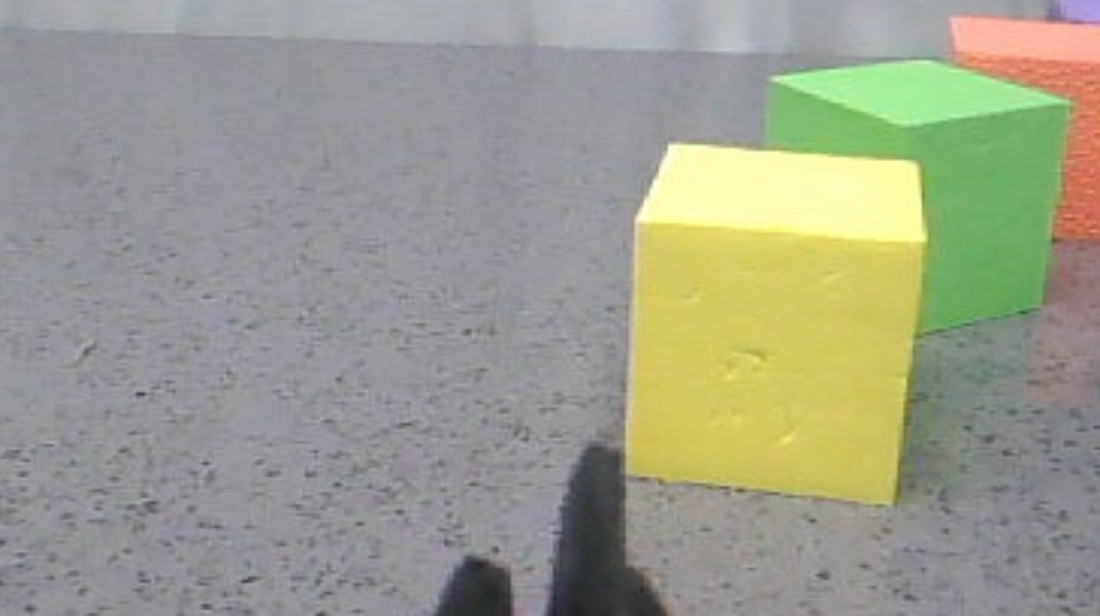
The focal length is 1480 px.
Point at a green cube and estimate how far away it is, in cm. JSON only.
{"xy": [980, 137], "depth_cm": 39.9}
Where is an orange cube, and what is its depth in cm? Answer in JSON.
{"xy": [1095, 67], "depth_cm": 46.8}
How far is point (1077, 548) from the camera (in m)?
0.310
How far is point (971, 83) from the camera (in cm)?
43.1
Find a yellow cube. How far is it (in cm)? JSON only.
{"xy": [781, 264], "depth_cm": 30.7}
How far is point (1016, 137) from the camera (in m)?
0.406
